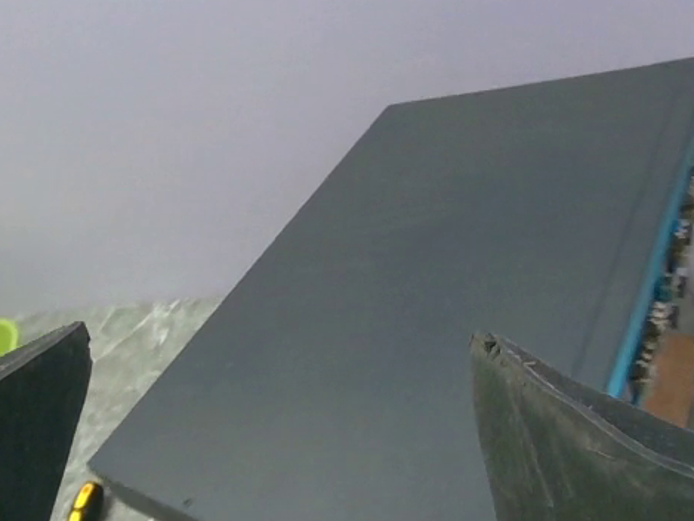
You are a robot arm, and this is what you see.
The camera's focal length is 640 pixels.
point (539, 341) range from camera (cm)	33.4
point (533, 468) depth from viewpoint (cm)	10.8
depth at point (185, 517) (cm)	34.1
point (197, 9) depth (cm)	66.3
